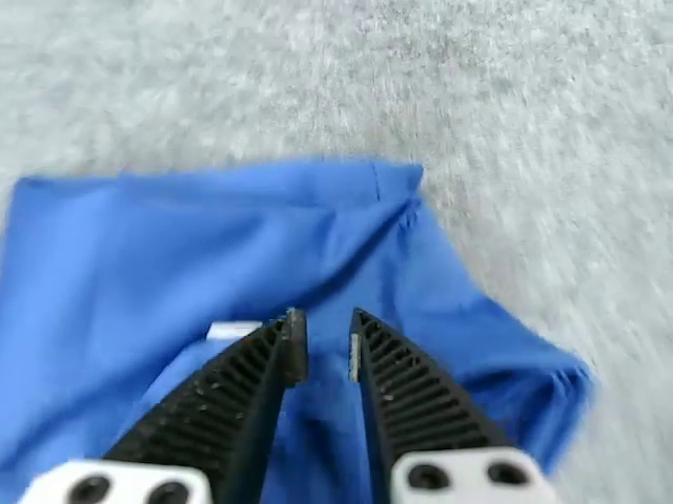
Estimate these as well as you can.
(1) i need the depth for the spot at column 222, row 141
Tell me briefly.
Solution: About 17.3 centimeters from the camera.
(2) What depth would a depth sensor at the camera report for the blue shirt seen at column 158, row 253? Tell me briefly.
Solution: It's roughly 14.7 centimeters from the lens.
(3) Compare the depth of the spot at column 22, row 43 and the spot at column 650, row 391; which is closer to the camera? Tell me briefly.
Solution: Pretty sure it's the spot at column 22, row 43.
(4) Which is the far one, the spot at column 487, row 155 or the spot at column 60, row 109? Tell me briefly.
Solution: The spot at column 487, row 155, I'd say.
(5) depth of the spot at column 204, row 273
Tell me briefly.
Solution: Its depth is about 14.9 centimeters.
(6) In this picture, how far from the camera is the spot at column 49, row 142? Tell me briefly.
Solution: The spot at column 49, row 142 sits about 15.9 centimeters away.
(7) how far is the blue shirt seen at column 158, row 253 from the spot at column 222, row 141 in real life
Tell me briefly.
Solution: Approximately 5.0 centimeters.
